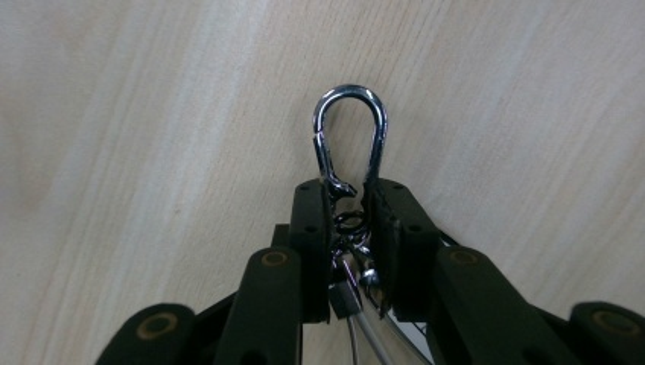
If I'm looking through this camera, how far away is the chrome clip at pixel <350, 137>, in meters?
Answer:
0.112
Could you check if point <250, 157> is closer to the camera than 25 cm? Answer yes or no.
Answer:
yes
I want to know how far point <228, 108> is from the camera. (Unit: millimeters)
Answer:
109
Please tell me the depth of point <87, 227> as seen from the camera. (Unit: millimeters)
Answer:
116
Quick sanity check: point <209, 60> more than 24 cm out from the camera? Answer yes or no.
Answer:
no
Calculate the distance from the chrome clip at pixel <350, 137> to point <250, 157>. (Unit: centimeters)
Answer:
3.5
